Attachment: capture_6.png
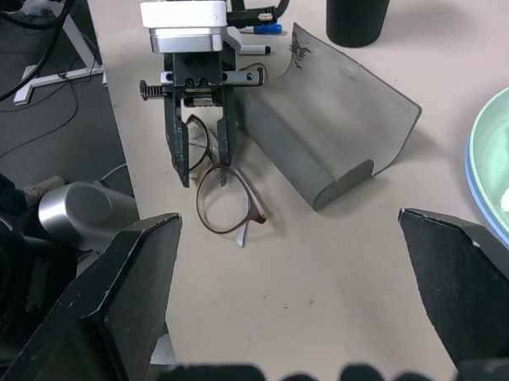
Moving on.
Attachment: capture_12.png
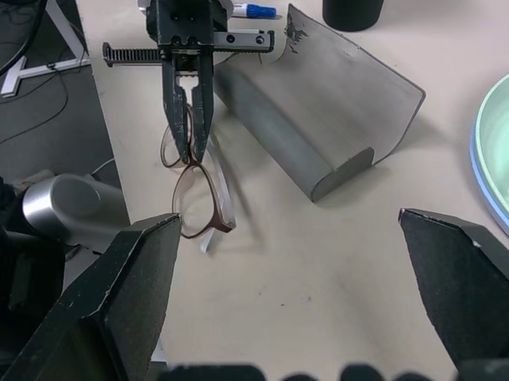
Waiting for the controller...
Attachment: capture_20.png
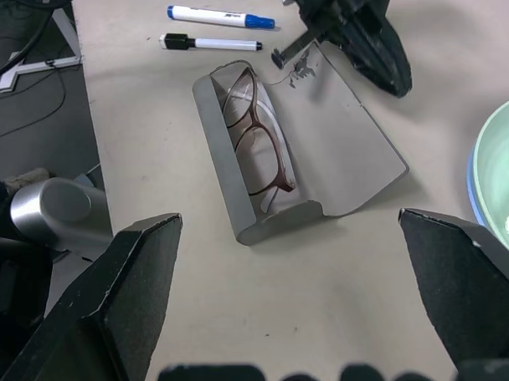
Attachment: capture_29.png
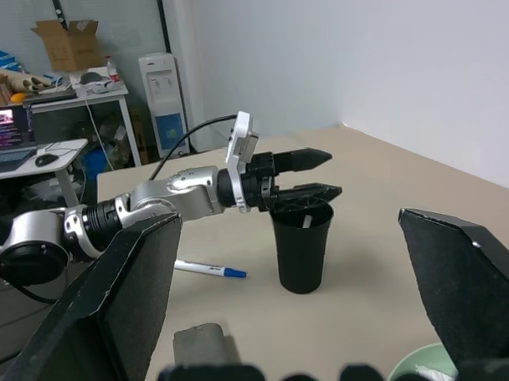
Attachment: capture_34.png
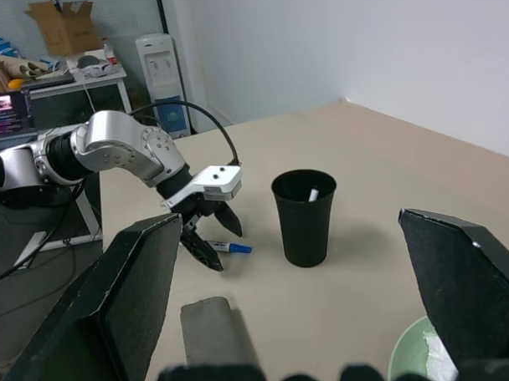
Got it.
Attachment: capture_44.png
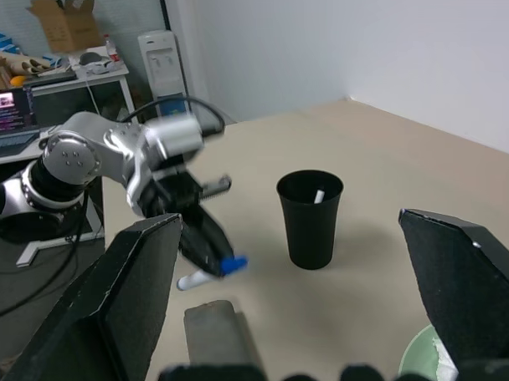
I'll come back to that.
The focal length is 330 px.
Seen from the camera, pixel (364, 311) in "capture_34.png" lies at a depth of 37 centimeters.
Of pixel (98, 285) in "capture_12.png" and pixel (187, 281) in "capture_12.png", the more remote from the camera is pixel (187, 281) in "capture_12.png".
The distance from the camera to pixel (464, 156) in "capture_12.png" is 24 centimeters.
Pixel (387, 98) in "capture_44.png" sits 87 centimeters from the camera.
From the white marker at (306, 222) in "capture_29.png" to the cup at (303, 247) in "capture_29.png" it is 3 centimeters.
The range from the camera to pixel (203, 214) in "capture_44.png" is 29 centimeters.
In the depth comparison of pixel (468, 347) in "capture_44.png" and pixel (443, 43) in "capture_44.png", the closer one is pixel (468, 347) in "capture_44.png".
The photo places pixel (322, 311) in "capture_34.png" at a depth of 38 centimeters.
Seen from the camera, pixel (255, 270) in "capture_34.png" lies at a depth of 44 centimeters.
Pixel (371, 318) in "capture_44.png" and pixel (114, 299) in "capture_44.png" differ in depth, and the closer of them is pixel (114, 299) in "capture_44.png".
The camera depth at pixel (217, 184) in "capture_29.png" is 39 centimeters.
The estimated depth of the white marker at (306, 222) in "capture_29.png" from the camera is 40 centimeters.
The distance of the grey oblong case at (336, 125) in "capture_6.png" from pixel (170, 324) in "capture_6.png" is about 21 centimeters.
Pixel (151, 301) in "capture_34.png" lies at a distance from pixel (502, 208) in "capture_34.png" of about 58 centimeters.
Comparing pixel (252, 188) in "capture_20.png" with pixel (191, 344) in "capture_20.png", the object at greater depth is pixel (252, 188) in "capture_20.png".
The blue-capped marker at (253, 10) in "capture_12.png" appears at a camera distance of 35 centimeters.
